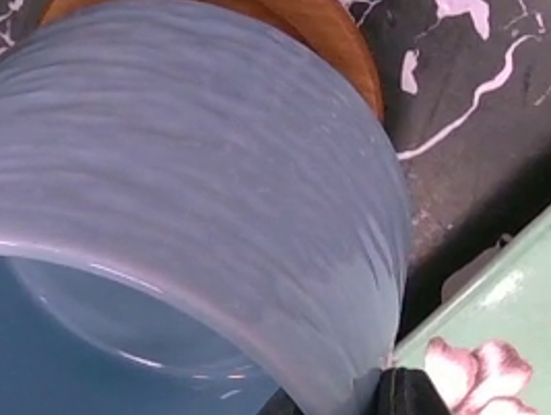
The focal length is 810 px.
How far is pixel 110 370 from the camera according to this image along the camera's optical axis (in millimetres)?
196

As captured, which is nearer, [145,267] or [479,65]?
[145,267]

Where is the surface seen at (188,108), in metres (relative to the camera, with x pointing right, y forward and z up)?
(-0.013, 0.132, 0.015)

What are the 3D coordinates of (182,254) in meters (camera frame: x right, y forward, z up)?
(-0.012, 0.109, -0.006)

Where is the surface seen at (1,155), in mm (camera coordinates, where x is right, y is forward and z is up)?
(-37, 118, 7)

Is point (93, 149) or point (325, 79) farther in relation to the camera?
point (325, 79)

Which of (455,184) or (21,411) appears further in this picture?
(455,184)

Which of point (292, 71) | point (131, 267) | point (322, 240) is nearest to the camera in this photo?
point (131, 267)

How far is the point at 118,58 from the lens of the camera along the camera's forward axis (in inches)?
5.51

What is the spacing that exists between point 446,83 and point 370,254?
0.265 ft

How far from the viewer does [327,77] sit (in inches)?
6.43

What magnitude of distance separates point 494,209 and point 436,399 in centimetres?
11.3

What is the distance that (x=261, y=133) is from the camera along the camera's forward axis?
0.445 ft

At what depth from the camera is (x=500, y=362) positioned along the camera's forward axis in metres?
0.238

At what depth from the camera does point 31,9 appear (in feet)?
0.702

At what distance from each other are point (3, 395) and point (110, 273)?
3.24 inches

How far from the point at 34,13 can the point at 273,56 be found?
8.5 centimetres

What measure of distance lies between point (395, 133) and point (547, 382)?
9.3 centimetres

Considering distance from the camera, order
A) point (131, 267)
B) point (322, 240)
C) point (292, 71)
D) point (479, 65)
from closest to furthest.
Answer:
1. point (131, 267)
2. point (322, 240)
3. point (292, 71)
4. point (479, 65)

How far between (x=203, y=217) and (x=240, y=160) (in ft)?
0.052

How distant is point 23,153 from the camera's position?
11.8cm

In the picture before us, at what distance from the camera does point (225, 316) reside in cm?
10.7

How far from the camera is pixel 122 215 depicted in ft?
0.363
